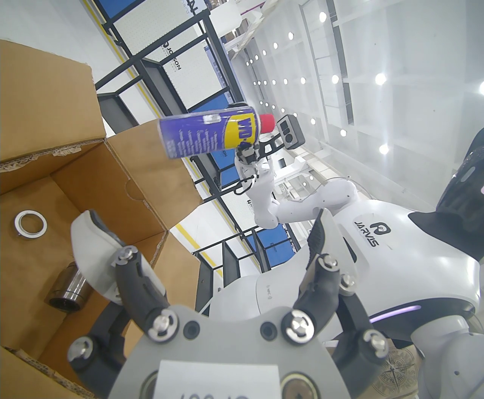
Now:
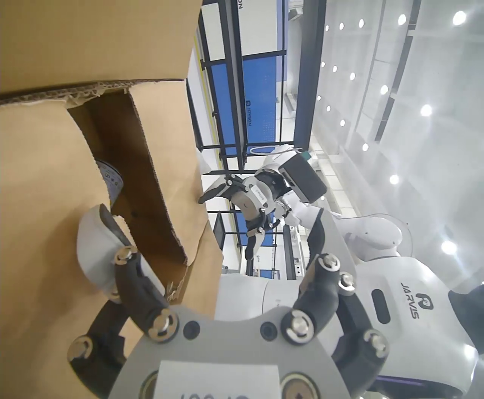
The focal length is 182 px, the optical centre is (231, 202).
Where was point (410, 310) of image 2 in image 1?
[368, 241]
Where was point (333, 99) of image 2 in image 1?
[296, 106]
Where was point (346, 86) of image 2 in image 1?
[301, 90]
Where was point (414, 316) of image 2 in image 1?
[373, 245]
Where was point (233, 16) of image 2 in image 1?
[165, 82]
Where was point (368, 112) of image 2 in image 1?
[331, 102]
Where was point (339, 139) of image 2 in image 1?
[317, 136]
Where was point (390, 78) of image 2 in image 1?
[336, 67]
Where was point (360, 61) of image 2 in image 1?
[304, 65]
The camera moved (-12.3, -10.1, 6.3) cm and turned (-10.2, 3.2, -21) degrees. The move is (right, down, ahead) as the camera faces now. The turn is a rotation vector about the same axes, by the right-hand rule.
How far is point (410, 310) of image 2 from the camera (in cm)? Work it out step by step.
Match in image 1: (368, 241)
Lens distortion: too large to triangulate
Depth by eye ≈ 31.1 cm
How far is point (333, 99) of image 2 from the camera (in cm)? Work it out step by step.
Match in image 1: (296, 106)
Lens distortion: small
With the camera's turn undone = (296, 106) rotated by (10.2, -3.2, 21) degrees = (329, 96)
Shift in x = 329 - 333 = -4 px, too small to triangulate
Depth by eye ≈ 598.1 cm
